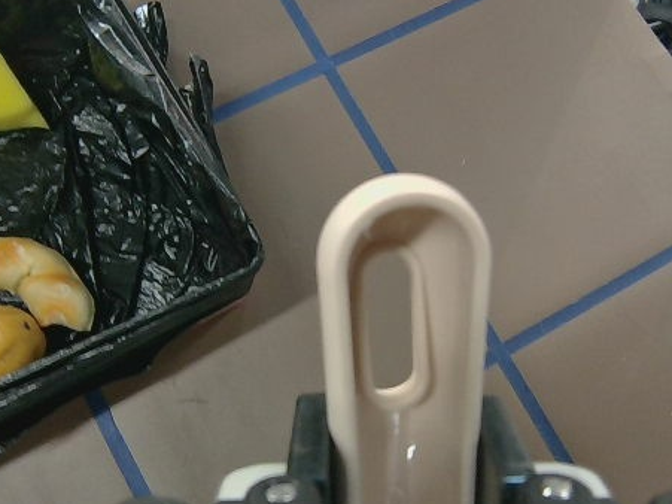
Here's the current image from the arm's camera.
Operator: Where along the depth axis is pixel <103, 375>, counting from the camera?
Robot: The depth is 38.1 centimetres.
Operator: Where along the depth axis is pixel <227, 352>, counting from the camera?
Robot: The depth is 44.4 centimetres.
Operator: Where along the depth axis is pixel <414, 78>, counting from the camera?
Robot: The depth is 50.3 centimetres.
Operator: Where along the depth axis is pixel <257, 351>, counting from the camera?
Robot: The depth is 44.6 centimetres.
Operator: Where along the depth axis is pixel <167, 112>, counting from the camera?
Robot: The depth is 38.6 centimetres.
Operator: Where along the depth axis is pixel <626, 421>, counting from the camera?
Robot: The depth is 45.1 centimetres.
